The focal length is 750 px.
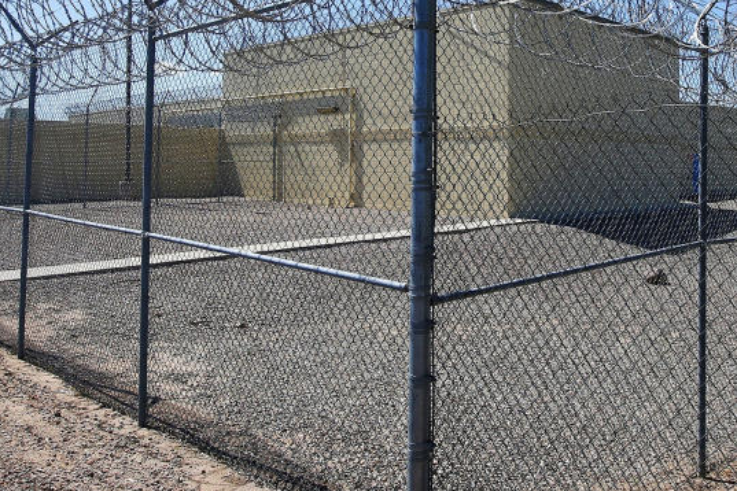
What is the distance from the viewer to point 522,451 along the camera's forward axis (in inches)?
174

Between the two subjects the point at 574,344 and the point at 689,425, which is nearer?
the point at 689,425

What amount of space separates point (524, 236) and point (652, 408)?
727 centimetres

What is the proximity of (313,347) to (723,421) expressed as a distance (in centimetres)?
356

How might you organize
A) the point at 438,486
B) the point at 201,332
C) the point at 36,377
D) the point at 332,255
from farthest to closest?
the point at 332,255 → the point at 201,332 → the point at 36,377 → the point at 438,486

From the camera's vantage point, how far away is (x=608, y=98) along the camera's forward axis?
15.4m

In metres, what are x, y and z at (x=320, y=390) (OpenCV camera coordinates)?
(-0.34, 1.07, 5.71)

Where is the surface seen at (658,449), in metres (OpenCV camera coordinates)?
(1.75, 1.22, 4.48)

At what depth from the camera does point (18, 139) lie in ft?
58.5

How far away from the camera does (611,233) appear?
13814mm

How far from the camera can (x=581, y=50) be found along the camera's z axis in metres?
11.1

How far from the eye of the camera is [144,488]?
409cm

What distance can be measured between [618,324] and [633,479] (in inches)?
158

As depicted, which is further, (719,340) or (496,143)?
(496,143)

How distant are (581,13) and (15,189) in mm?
19694

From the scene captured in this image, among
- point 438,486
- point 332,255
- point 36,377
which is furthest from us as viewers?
point 332,255

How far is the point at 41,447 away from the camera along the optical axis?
466 centimetres

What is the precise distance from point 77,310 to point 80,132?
1133 centimetres

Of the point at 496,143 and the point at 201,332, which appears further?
the point at 496,143

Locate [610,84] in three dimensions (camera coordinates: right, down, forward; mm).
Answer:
(5205, -3470, 15470)

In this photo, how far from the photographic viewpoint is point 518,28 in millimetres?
3548

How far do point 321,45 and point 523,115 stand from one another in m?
10.0

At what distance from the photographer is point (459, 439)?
4626mm
